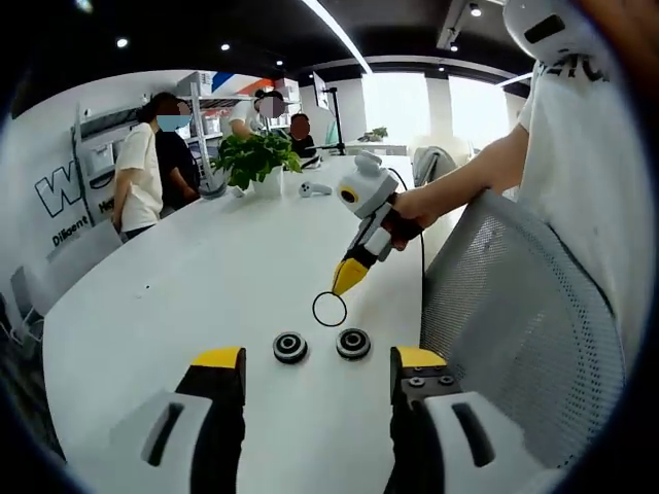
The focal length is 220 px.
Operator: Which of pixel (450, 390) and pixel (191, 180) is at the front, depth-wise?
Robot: Pixel (450, 390)
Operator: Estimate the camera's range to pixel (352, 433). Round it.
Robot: 16 centimeters
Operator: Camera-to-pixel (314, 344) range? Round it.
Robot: 27 centimeters
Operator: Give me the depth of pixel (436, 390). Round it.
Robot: 7 centimeters
